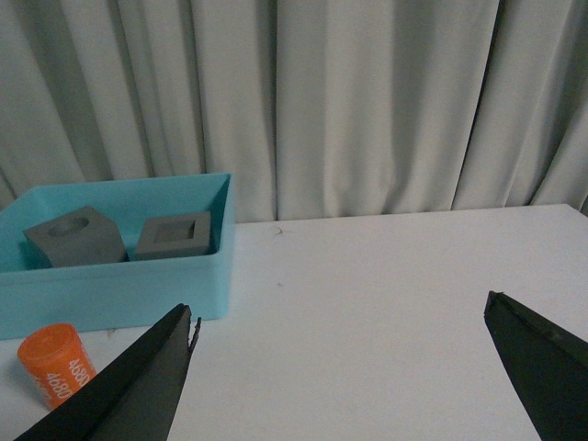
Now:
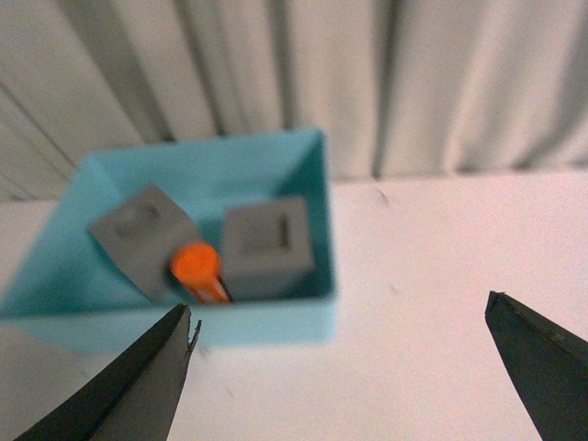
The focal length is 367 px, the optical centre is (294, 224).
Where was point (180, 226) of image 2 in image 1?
[106, 229]
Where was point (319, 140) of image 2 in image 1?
[226, 179]
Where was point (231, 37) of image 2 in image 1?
[163, 98]
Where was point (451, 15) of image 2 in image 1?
[307, 92]
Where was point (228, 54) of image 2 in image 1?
[160, 110]
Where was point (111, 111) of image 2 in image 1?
[63, 151]
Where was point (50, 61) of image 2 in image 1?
[22, 107]
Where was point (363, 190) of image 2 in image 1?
[264, 225]
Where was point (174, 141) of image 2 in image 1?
[112, 180]
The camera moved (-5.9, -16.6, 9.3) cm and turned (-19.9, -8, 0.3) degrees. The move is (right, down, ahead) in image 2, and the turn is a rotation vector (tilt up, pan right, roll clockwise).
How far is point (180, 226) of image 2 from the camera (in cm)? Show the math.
Match in image 1: (106, 229)
Lens distortion: small
Without the rotation = (106, 229) rotated by (19.9, 8, -0.3) degrees = (158, 101)
Disparity in y = 101 - 226 = -125 px
Pixels from centre = 101 - 224 = -123 px
Depth = (focal length * move down - pixels from centre * move ahead) / disparity = (367 * (-16.6) - (-123) * 9.3) / (-125) = (-6092.2 - (-1143.9)) / (-125) = -4948.3 / (-125) = 39.6 cm
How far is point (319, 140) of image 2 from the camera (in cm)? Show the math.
Match in image 1: (226, 179)
Lens distortion: small
Without the rotation = (226, 179) rotated by (19.9, 8, -0.3) degrees = (273, 40)
Disparity in y = 40 - 140 = -100 px
Pixels from centre = 40 - 224 = -184 px
Depth = (focal length * move down - pixels from centre * move ahead) / disparity = (367 * (-16.6) - (-184) * 9.3) / (-100) = (-6092.2 - (-1711.2)) / (-100) = -4381 / (-100) = 43.8 cm
